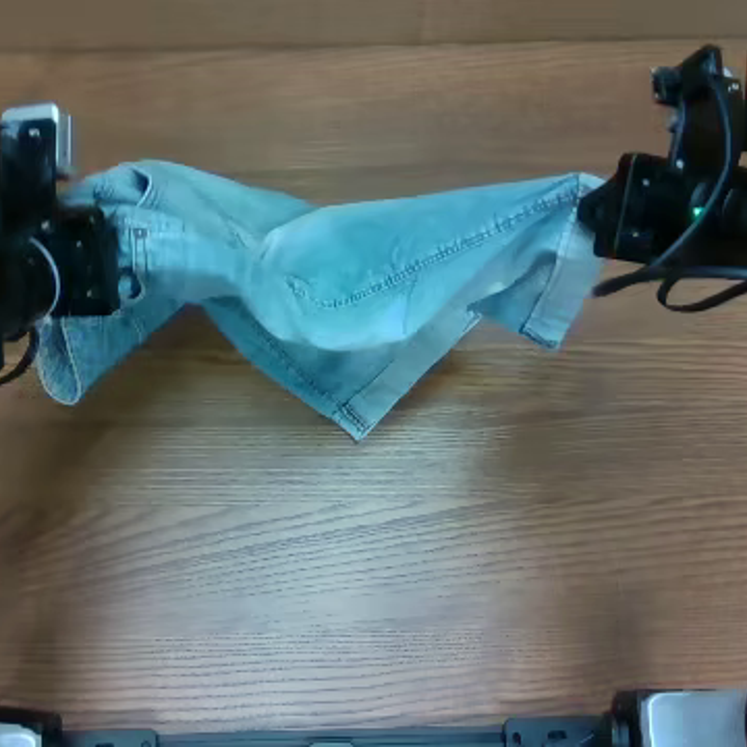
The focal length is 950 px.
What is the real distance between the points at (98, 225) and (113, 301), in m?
0.049
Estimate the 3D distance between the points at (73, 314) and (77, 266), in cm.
3.3
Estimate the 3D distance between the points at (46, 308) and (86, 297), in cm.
3.2
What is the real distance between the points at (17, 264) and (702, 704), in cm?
50.2
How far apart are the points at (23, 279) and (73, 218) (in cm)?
5.9
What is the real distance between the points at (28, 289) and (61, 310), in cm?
6.2
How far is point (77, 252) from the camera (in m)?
0.598
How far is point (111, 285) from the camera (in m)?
0.602
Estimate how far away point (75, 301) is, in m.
0.611
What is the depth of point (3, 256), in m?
0.550
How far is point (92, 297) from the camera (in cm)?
60.6
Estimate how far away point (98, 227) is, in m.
0.590
